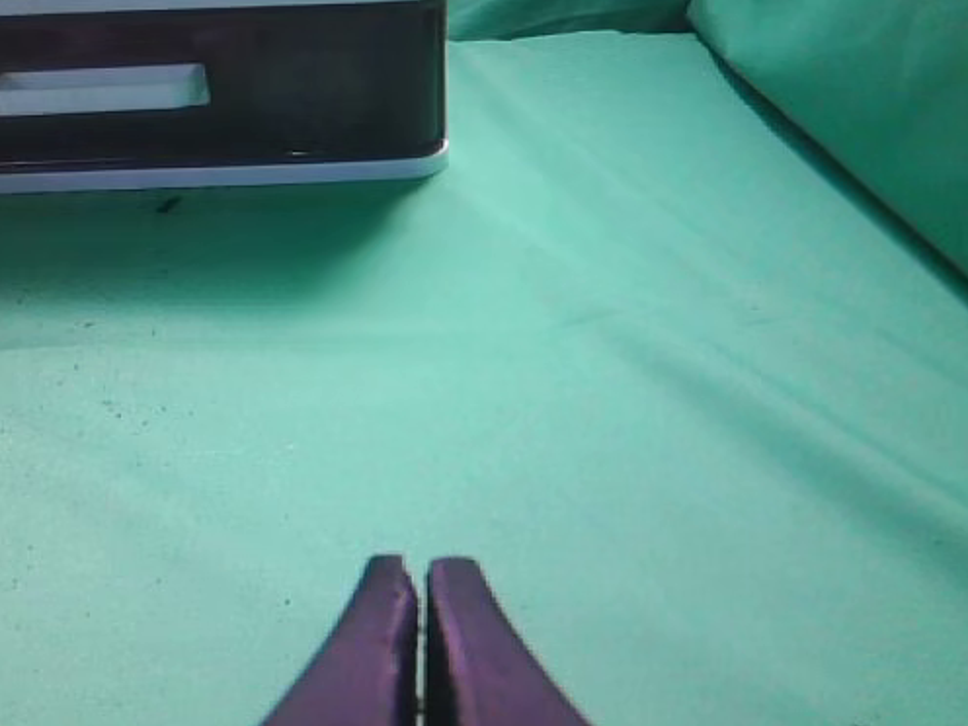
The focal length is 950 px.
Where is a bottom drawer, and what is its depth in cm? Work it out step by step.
Location: (127, 90)
Edges: (117, 14), (125, 186)
Span in pixels = √((125 - 117)² + (186 - 14)²) = 172 px
Physical span ≈ 8.9 cm
Distance from the camera = focal length × physical span / span in pixels = 950 × 8.9 / 172 = 49.2 cm
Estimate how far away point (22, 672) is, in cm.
28.3
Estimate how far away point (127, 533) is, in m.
0.32
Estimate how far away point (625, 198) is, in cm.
49.2
